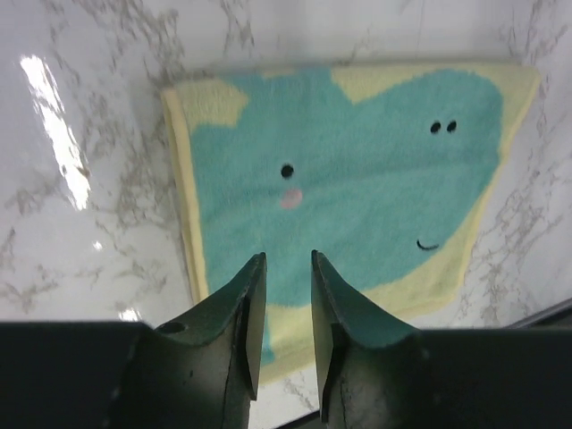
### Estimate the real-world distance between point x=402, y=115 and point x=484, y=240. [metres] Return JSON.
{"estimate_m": 0.193}

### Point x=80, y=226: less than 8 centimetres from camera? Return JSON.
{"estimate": false}

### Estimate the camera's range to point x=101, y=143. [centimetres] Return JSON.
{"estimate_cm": 17.4}

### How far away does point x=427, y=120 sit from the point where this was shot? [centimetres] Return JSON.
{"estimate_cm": 23.8}

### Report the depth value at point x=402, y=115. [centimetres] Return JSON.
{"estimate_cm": 22.8}

